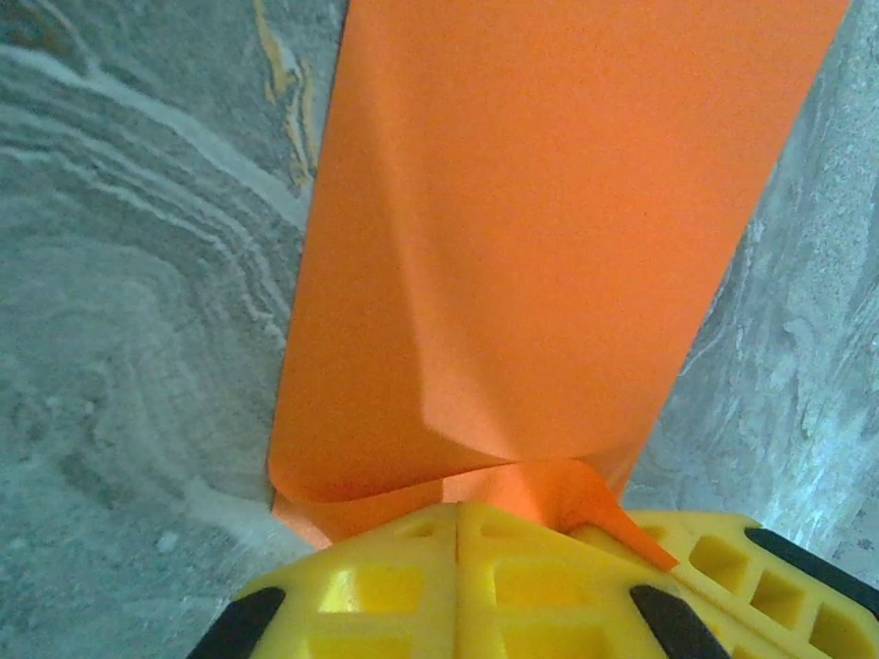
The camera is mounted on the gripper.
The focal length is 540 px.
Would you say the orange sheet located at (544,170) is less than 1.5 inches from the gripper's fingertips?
No.
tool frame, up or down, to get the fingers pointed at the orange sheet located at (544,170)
Up.
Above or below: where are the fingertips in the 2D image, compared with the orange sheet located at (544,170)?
Below.
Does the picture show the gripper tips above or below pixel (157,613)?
Above.
